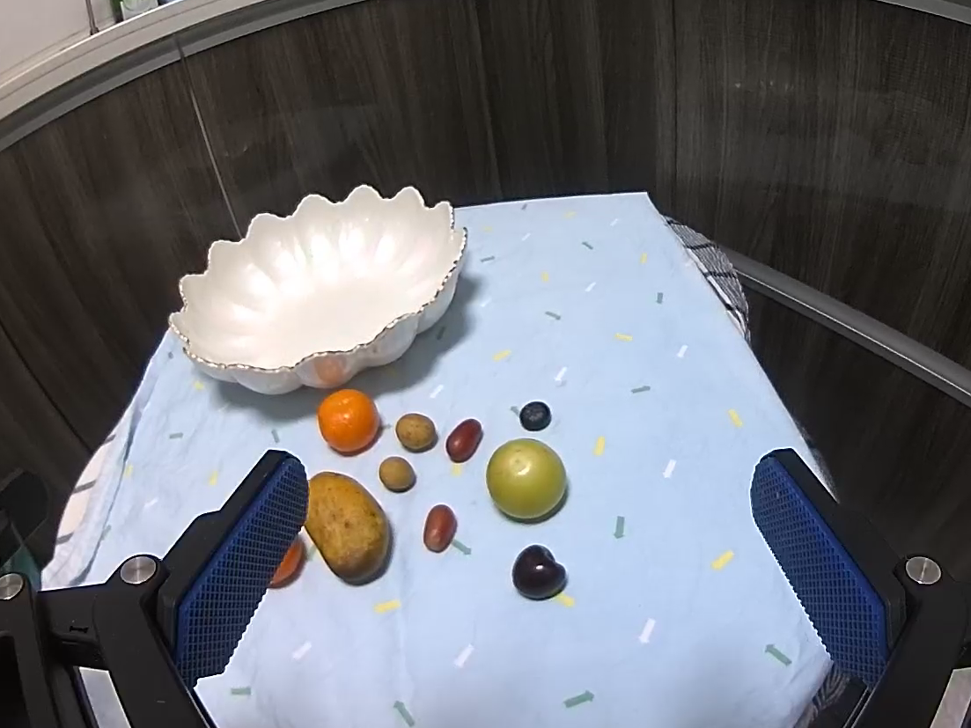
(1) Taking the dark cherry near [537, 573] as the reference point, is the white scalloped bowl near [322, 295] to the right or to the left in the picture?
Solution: Left
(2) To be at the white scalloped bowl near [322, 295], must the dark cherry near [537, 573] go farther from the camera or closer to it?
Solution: Farther
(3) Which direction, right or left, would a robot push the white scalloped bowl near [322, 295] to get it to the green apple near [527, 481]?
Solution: Right
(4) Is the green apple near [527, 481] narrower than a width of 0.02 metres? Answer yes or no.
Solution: No
